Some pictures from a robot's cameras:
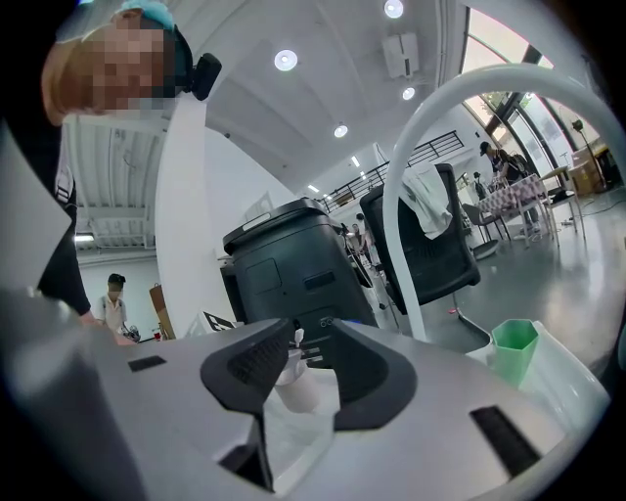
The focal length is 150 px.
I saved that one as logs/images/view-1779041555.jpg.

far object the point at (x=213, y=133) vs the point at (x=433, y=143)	the point at (x=433, y=143)
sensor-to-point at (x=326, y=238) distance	0.59 m
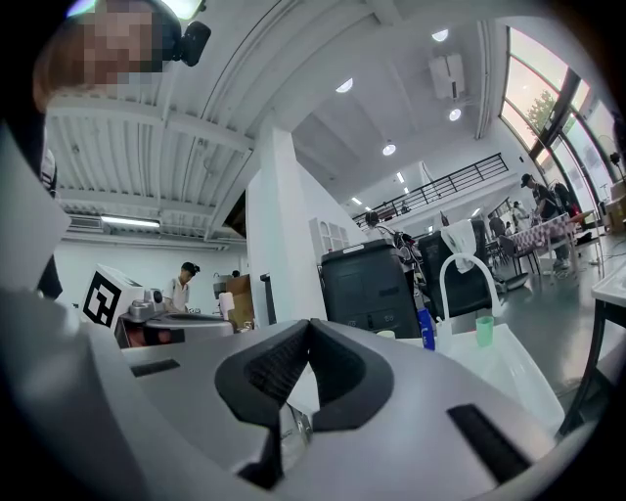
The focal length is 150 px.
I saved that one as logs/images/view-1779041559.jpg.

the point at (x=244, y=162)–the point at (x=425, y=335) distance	2.18 m
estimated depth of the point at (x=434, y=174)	4.41 m
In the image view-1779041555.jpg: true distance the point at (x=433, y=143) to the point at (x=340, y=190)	4.03 m
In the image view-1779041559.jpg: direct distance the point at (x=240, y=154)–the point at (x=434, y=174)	6.48 m
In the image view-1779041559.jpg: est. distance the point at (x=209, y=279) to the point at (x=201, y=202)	1.98 m
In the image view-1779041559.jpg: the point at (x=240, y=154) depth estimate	1.57 m
